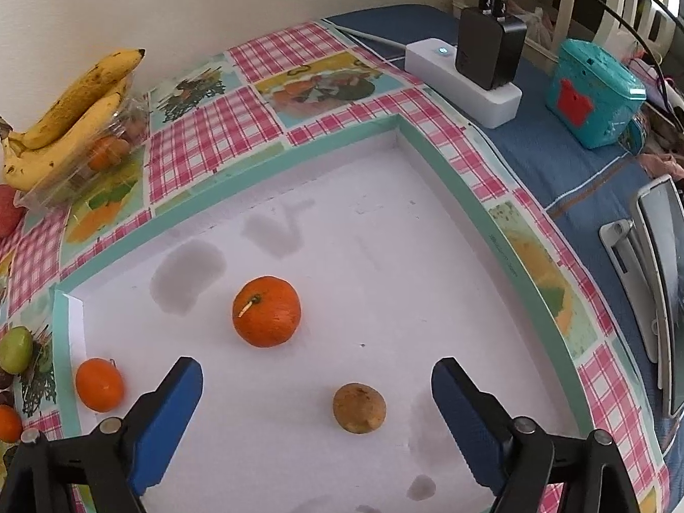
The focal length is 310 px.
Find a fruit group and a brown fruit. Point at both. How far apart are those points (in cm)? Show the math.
Fruit group: at (266, 313), depth ~ 13.8 cm
Brown fruit: at (360, 409), depth ~ 12.2 cm
Offset in the image plane ~ 5.7 cm
Depth offset = 13.8 - 12.2 = 1.6 cm
Straight-line distance = sqrt(offset in the image plane**2 + depth offset**2) = sqrt(5.7**2 + 1.6**2) = 5.9 cm
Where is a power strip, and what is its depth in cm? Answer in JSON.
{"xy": [431, 60], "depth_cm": 20.3}
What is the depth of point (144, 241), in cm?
18.3
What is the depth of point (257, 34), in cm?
31.0
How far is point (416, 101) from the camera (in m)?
0.204
